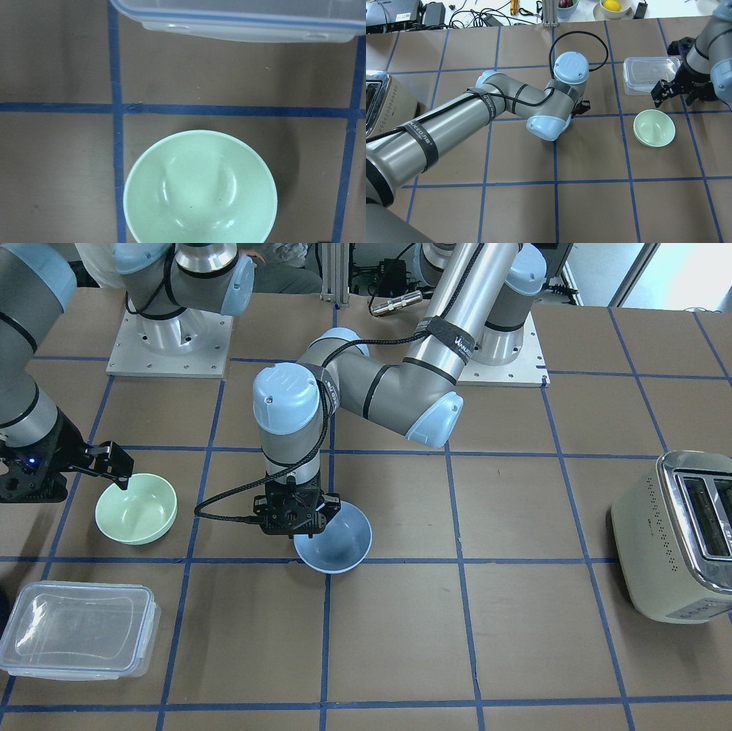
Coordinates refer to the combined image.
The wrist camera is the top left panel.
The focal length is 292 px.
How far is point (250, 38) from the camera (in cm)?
26.1
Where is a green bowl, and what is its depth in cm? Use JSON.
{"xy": [201, 200], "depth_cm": 31.0}
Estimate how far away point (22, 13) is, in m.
0.275
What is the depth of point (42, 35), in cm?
28.0
